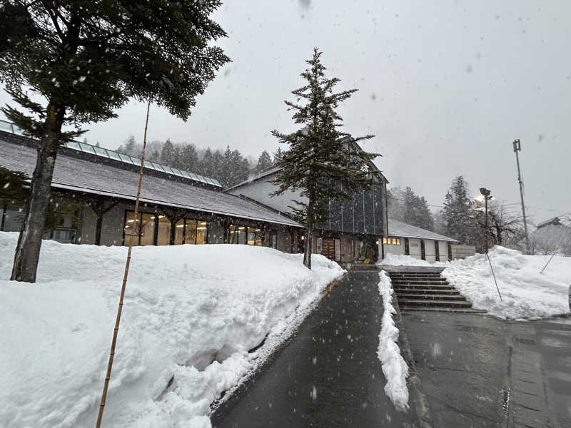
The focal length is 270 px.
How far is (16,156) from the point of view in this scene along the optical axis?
1152 centimetres

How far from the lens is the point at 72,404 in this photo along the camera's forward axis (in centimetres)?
250

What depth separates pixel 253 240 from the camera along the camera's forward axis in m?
21.5

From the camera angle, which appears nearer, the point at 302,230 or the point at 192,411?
the point at 192,411

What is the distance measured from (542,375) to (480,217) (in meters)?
30.2

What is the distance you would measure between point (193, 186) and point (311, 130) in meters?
11.9

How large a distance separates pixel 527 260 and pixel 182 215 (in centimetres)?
1630

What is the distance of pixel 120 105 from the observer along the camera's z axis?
5.72 metres

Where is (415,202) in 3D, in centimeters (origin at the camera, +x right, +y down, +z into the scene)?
(2935, -265, 6041)

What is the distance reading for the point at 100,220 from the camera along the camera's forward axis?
11.0m

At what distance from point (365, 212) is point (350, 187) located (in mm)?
12447

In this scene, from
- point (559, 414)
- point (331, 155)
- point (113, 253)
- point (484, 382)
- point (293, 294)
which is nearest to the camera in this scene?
point (559, 414)

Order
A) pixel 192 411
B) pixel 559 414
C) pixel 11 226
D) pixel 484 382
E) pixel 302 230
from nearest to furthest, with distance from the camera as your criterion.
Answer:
1. pixel 192 411
2. pixel 559 414
3. pixel 484 382
4. pixel 11 226
5. pixel 302 230

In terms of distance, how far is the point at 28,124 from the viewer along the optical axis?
4371mm

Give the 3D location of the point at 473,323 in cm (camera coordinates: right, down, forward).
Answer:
(592, 345, 845)

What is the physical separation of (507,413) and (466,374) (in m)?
1.29

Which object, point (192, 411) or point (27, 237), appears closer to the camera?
point (192, 411)

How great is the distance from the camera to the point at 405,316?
31.2 ft

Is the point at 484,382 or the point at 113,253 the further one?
the point at 113,253

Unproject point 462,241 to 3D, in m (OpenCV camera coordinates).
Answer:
(28.59, 4.43, 43.22)

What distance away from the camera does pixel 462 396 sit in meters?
4.31

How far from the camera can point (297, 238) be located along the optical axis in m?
23.6

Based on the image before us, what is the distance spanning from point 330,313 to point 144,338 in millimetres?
5833
